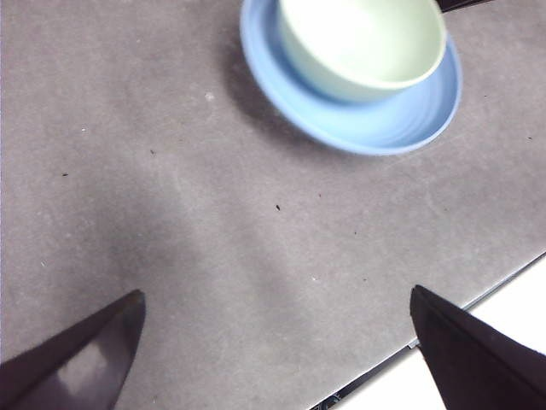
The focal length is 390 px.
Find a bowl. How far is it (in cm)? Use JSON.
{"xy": [361, 50], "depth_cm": 40.3}
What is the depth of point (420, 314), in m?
0.112
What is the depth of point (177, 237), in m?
0.319
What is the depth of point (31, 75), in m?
0.361
